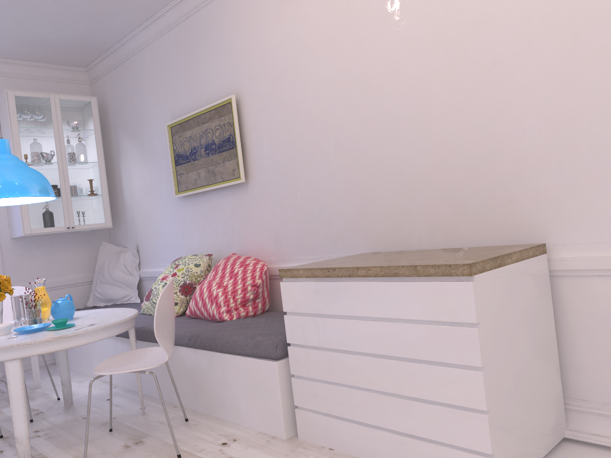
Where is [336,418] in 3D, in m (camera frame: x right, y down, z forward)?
(0.14, 0.87, 2.43)

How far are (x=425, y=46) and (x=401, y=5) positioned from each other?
27cm

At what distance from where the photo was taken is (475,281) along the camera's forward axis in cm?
187

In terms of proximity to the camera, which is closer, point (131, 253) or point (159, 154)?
point (159, 154)

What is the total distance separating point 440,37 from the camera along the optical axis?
8.61 ft

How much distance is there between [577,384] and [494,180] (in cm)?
97

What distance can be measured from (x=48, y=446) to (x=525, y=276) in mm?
2619

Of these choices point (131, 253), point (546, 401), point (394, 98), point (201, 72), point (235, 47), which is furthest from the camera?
point (131, 253)

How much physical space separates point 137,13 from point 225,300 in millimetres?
2592

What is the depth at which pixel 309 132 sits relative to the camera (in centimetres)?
334

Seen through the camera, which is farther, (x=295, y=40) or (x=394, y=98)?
(x=295, y=40)

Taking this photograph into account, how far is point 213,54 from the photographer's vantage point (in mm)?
4004

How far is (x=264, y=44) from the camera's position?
3574 mm

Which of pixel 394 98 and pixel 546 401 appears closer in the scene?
pixel 546 401

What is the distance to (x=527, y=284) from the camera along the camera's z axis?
2155mm

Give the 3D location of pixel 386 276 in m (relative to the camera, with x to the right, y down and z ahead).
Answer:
(0.32, 0.19, 2.12)

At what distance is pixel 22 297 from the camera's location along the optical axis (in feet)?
10.7

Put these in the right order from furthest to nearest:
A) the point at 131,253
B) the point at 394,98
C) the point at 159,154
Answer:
the point at 131,253 → the point at 159,154 → the point at 394,98

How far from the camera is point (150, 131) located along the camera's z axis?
4795mm

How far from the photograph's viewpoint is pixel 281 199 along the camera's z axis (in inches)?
142

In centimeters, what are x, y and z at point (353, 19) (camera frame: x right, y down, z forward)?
(27, -119, 301)

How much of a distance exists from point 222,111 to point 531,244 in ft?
7.90

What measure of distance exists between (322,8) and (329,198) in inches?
45.0
